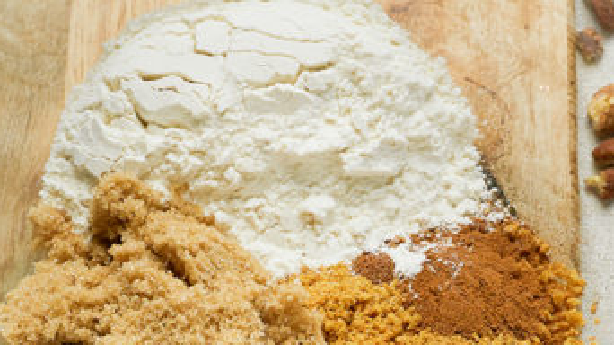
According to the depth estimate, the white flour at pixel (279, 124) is 0.632 m from the camera.
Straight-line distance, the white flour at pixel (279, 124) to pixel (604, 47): 0.090 m.
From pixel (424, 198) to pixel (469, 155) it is 0.018 m.
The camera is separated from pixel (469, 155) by 0.649 m.
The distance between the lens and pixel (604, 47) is 0.659 m.
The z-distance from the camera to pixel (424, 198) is 0.643 m.
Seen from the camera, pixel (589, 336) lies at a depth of 0.655 m.
